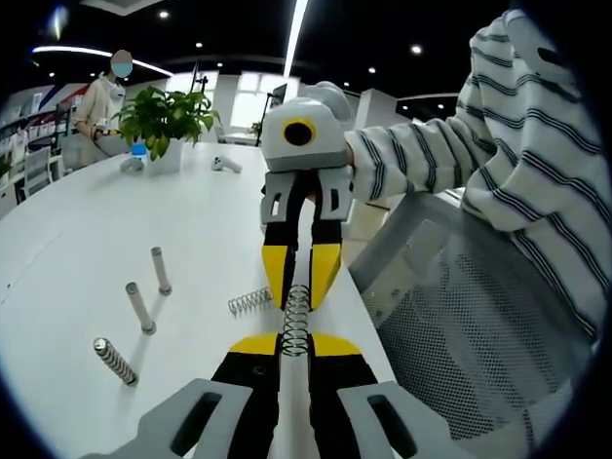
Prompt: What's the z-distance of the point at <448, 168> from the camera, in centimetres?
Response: Approximately 24.9 centimetres.

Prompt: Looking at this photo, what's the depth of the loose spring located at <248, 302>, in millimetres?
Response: 214 millimetres from the camera.

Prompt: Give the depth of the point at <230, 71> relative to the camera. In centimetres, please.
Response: It's roughly 384.8 centimetres from the lens.

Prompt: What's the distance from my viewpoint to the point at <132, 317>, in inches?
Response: Around 5.6 inches.

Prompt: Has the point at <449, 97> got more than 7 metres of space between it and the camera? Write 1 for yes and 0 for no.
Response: 0

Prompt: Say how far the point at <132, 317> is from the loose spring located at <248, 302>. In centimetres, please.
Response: Looks like 13.7 centimetres.

